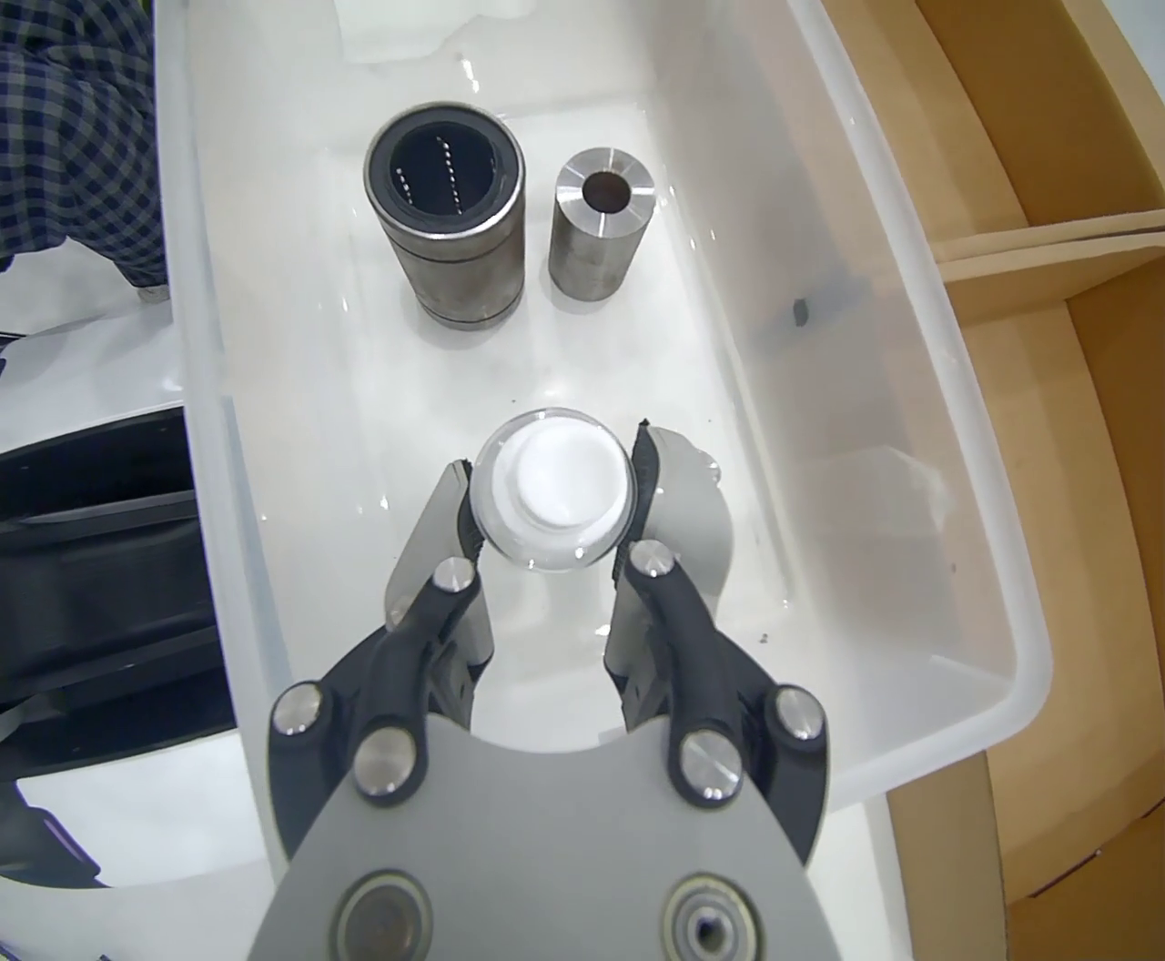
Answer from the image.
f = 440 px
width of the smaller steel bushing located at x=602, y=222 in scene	3.6 cm.
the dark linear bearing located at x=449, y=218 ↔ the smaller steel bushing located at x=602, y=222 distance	5.7 cm.
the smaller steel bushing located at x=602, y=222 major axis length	6.0 cm.
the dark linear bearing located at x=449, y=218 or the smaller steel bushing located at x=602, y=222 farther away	The smaller steel bushing.
